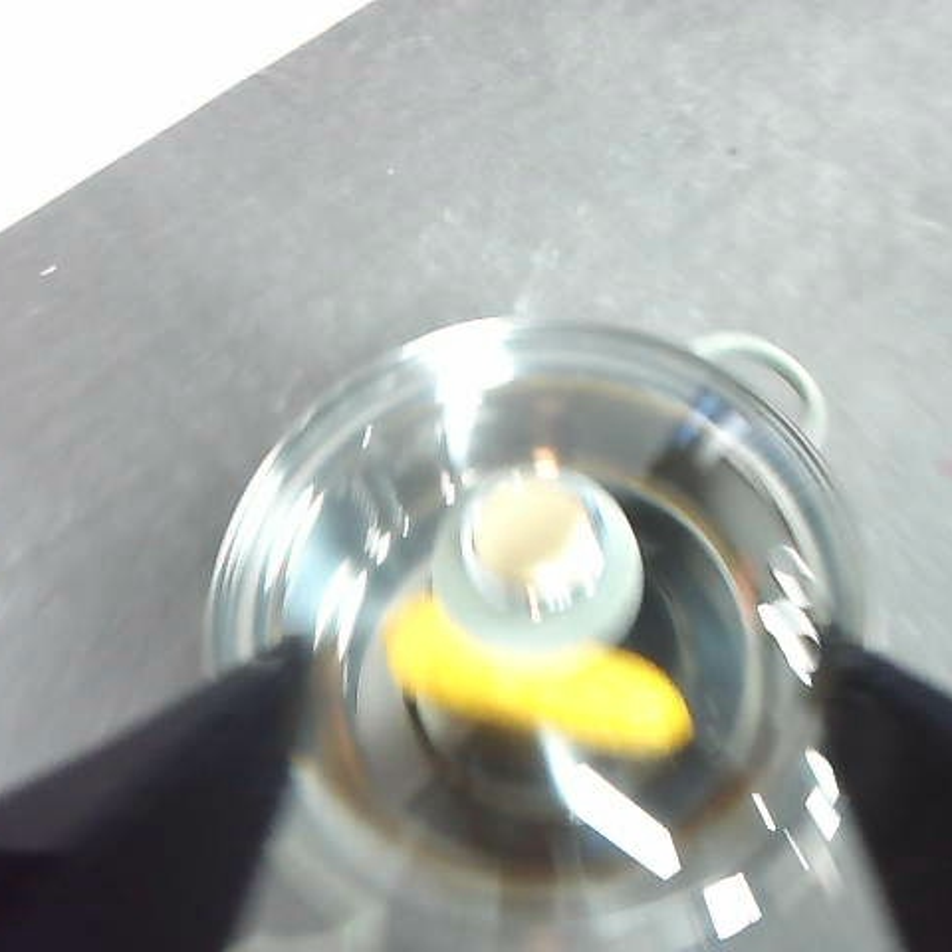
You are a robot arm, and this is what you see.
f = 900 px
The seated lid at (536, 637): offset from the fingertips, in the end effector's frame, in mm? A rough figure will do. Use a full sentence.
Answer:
The gripper should go 9 millimeters to the left, 81 millimeters down and 151 millimeters forward.
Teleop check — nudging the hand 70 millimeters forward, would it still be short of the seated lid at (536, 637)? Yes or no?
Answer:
yes
